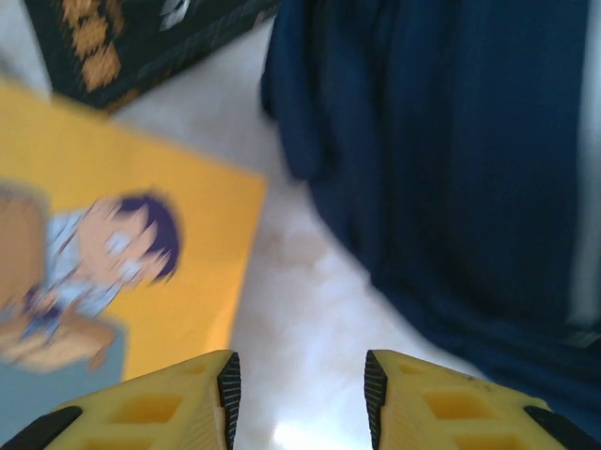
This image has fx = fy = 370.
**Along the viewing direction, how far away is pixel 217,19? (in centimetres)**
Roughly 25.0 cm.

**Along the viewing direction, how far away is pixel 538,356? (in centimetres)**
Roughly 15.9 cm.

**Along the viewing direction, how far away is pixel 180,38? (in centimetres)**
Roughly 25.7 cm.

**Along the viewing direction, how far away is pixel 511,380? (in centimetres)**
Roughly 16.6 cm.

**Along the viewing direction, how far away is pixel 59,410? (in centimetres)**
Roughly 6.4 cm.

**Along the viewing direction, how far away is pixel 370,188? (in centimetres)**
Roughly 17.8 cm.

